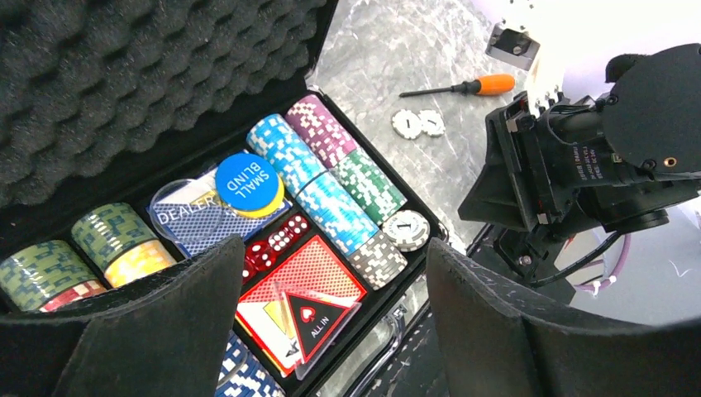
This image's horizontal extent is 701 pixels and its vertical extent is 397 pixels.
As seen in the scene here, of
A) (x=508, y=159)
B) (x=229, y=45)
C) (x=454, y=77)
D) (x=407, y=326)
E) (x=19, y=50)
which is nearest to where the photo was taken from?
(x=19, y=50)

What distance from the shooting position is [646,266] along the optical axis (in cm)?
48.8

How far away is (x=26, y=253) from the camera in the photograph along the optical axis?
215 millimetres

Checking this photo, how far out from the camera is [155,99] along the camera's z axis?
0.234 m

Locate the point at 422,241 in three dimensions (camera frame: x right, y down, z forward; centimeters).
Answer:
(6.4, 3.5, 31.3)

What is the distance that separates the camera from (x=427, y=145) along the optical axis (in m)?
0.429

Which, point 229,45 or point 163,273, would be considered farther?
point 229,45

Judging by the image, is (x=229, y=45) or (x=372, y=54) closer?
(x=229, y=45)

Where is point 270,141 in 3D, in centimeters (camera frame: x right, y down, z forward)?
(-6.7, -5.1, 30.4)

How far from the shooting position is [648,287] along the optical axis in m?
0.473

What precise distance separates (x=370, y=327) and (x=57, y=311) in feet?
0.789

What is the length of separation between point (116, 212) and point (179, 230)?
1.67 inches

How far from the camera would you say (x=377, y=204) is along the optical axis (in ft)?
1.055

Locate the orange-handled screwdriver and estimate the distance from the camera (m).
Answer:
(467, 86), 0.475 m

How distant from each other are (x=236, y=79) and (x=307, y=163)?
88 mm

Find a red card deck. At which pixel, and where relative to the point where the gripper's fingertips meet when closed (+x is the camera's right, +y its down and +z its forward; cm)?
(302, 277), offset (-3.1, 4.4, 13.8)

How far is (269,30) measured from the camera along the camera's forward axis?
0.865 ft

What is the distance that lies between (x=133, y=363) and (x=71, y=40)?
0.553ft

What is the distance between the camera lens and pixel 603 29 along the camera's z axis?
53.1cm
